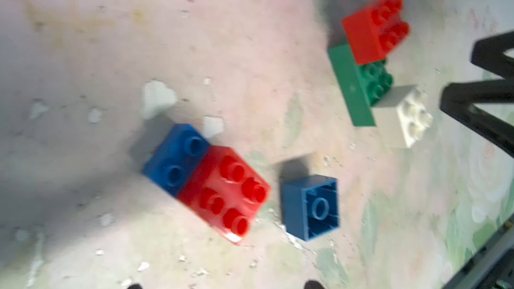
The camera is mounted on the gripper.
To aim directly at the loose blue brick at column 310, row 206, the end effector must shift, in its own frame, down.
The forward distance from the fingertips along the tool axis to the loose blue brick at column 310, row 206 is 7.0 centimetres.
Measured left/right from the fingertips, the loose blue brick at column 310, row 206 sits 5.4 centimetres right.
